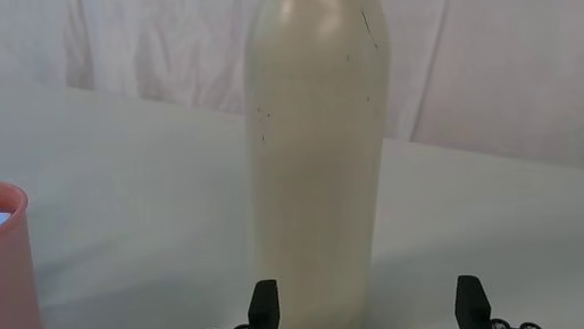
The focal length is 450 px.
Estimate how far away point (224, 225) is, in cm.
35.2
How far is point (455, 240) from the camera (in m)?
0.350
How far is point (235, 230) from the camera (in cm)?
34.8
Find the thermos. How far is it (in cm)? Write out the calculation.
Position in the image: (315, 151)
Edges: (245, 118), (385, 118)
Span in the image = 385 − 245 = 140 px
True span ≈ 6.0 cm
Distance from the camera = focal length × true span / span in the image = 450 × 6.0 / 140 = 19.3 cm
